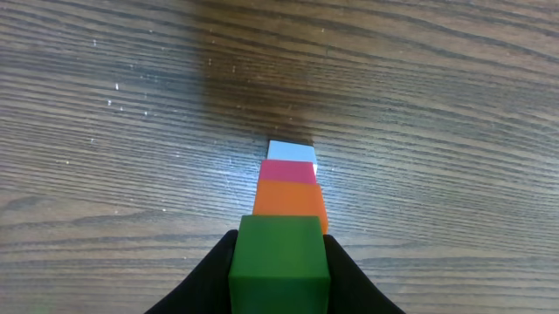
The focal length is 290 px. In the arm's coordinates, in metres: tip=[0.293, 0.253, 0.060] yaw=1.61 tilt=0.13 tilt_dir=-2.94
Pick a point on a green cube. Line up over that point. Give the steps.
Green cube: pixel (279, 260)
Where the gripper would land: (279, 247)
Error right in the picture ≈ 0.000 m
Error up in the picture ≈ 0.011 m (measured parallel to the ground, though from here the point appears below the landing spot)
Picture right, in the arm's axes = (cos(yaw), sin(yaw)) = (cos(1.61), sin(1.61)) = (-0.039, 0.999)
Picture up, in the arm's axes = (-sin(yaw), cos(yaw)) = (-0.999, -0.039)
Move = error right × picture right + error up × picture up = 0.000 × (-0.039, 0.999) + 0.011 × (-0.999, -0.039) = (-0.011, 0.000) m
Target = tip + move = (0.293, 0.253) + (-0.011, 0.000) = (0.282, 0.253) m
Length of the move = √((-0.011)² + 0.000²) = 0.011 m
Lined up before moving (within 0.02 m)? 0.011 < 0.02, so yes
